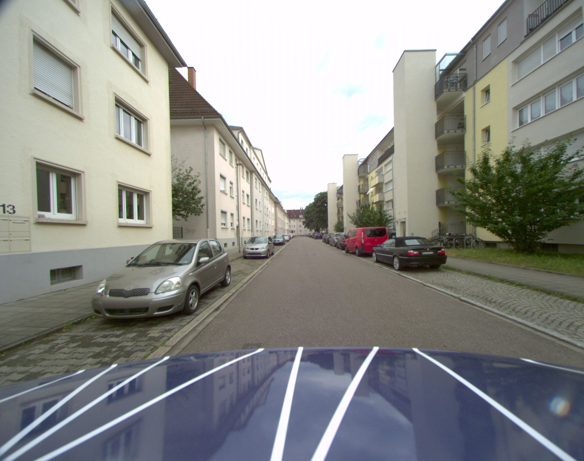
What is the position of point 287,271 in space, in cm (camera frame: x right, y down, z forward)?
(-18, 183, 992)

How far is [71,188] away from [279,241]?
2330cm

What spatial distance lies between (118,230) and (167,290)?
5552 mm

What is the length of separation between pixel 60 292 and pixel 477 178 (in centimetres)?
1583

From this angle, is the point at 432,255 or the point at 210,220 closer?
the point at 432,255

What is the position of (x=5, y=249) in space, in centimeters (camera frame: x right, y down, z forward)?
(-615, 41, 506)

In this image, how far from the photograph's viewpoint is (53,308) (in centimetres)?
517

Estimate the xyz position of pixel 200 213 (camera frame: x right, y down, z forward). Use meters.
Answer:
(-6.53, -1.21, 16.41)

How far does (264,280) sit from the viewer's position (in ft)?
27.1

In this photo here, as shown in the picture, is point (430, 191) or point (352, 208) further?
point (352, 208)

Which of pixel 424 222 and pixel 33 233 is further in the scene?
pixel 424 222

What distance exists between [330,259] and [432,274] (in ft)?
19.8

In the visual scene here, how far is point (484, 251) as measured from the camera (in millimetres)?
11936

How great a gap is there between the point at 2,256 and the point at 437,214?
73.5 ft

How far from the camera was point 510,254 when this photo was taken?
1035 centimetres

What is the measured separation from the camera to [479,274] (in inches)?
295

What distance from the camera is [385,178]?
32984mm

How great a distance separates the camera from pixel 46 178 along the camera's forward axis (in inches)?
286

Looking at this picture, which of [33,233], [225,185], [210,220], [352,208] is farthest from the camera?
[352,208]

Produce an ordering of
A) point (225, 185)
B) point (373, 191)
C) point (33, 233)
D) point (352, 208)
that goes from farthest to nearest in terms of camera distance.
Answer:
point (352, 208) > point (373, 191) > point (225, 185) > point (33, 233)

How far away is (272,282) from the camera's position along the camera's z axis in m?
7.83

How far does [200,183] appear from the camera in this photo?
17666 mm

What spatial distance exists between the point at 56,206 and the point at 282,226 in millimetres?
73179
